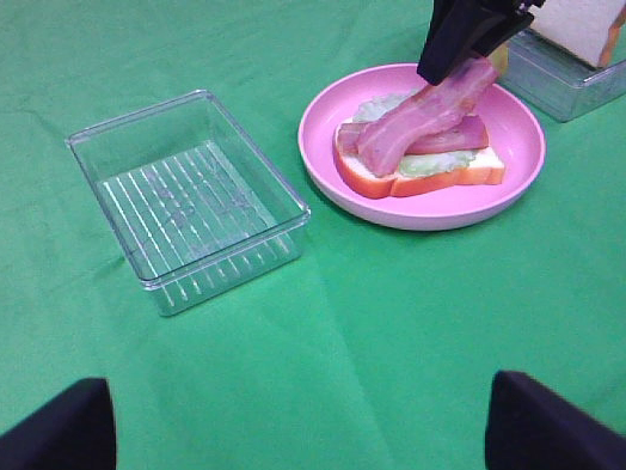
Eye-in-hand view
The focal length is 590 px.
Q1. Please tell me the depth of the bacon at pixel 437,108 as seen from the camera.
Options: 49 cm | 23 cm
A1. 49 cm

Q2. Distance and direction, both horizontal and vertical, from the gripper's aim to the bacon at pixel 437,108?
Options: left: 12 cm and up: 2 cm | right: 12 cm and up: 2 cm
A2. right: 12 cm and up: 2 cm

